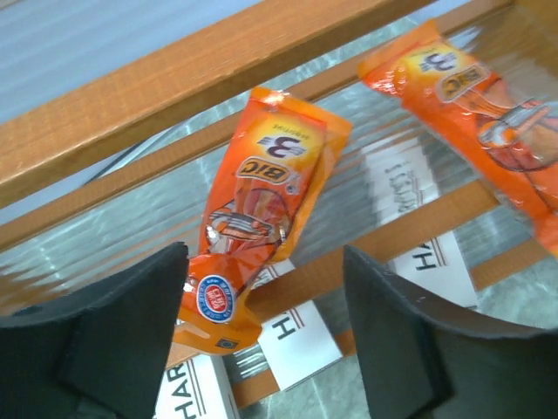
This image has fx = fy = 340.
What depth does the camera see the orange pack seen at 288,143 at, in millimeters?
Roughly 215 mm from the viewpoint.
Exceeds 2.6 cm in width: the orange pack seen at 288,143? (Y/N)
Y
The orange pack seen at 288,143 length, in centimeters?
It's about 16.5 cm long.
